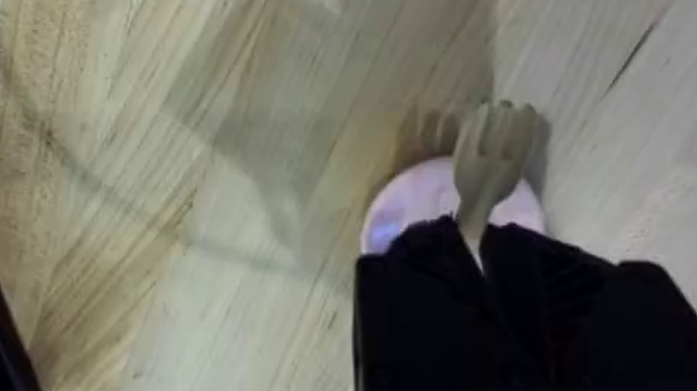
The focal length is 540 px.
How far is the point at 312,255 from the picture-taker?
247mm

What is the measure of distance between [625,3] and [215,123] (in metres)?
0.167

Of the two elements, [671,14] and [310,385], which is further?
[310,385]

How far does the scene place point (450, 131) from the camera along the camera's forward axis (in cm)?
22.6

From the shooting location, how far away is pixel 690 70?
21.9 cm

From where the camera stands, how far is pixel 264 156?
0.228 metres

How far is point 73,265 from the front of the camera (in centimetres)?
24.6

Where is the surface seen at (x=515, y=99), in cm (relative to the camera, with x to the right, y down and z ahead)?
(6.8, -3.9, 22.2)

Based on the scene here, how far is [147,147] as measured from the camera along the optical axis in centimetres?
22.5

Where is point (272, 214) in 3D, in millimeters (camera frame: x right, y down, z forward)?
(-34, 8, 239)

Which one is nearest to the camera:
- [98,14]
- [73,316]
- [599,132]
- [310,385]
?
[98,14]

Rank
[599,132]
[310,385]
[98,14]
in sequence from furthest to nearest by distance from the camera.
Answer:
[310,385] → [599,132] → [98,14]

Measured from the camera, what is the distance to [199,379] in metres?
0.274

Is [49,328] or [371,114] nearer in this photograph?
[371,114]

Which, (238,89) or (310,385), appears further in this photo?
(310,385)

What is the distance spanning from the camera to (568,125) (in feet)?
0.744

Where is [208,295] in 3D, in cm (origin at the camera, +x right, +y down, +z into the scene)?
(-6.6, 4.7, 25.4)

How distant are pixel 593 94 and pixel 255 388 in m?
0.212

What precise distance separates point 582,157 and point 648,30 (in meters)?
0.056

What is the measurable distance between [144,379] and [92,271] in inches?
2.57

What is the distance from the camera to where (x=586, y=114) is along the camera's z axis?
225 mm

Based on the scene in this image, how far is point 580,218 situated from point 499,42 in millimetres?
90

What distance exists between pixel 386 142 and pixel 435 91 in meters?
0.029
